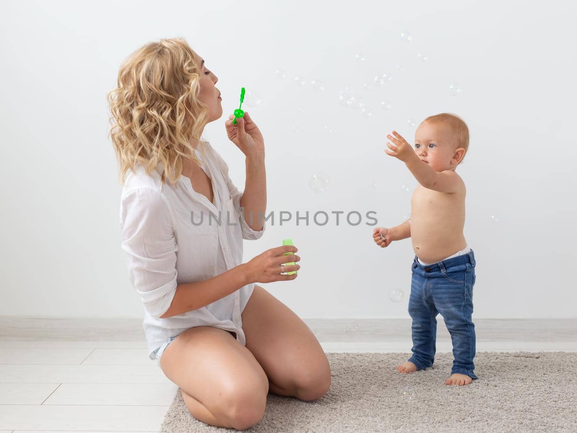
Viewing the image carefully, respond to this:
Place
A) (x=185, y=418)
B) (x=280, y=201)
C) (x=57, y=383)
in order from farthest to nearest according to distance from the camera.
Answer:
(x=280, y=201) → (x=57, y=383) → (x=185, y=418)

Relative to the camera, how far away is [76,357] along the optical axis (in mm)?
2143

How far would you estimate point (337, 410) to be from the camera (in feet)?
5.30

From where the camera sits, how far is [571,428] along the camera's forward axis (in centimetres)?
151

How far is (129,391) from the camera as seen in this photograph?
1.83 meters

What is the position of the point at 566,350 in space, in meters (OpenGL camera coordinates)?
(1.05, -0.50, -2.20)

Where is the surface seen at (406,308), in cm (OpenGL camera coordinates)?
(47, -37, -234)

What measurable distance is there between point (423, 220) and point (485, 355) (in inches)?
24.3

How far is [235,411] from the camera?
1.45 m

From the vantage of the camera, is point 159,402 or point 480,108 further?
point 480,108

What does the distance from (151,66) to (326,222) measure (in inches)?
39.3

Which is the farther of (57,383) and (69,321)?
(69,321)

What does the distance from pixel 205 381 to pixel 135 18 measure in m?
1.40

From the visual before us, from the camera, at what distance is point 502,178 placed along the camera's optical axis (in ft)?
7.37

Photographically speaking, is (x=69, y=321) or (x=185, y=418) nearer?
(x=185, y=418)

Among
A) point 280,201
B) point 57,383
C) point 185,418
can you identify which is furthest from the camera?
point 280,201

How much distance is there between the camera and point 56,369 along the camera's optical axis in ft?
6.64

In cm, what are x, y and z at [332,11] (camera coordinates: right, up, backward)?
(16, 76, -216)

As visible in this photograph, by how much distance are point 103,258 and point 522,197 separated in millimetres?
1664

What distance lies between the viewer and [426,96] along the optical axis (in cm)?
218

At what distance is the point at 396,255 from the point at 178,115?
3.76ft

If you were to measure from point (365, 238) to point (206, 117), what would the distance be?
3.15 feet

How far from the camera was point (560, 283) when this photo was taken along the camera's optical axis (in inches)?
91.3
